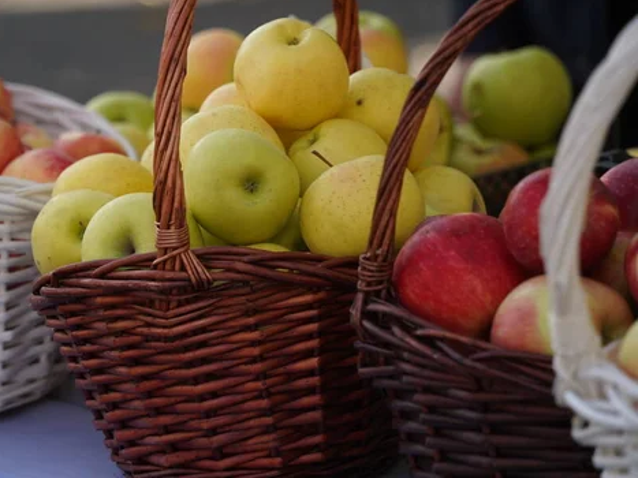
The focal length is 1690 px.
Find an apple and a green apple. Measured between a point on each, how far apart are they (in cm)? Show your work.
Apple: pixel (534, 316), depth ≈ 90.6 cm
Green apple: pixel (127, 228), depth ≈ 106.7 cm
Difference across the image ≈ 23.2 cm
Depth difference = 106.7 - 90.6 = 16.1 cm
Straight-line distance = √(difference across the image² + depth difference²) = √(23.2² + 16.1²) = 28.2 cm
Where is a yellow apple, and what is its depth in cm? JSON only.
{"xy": [354, 208], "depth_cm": 105.4}
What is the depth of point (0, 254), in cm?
119.8
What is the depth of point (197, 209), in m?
1.067
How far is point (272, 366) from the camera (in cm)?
102.7
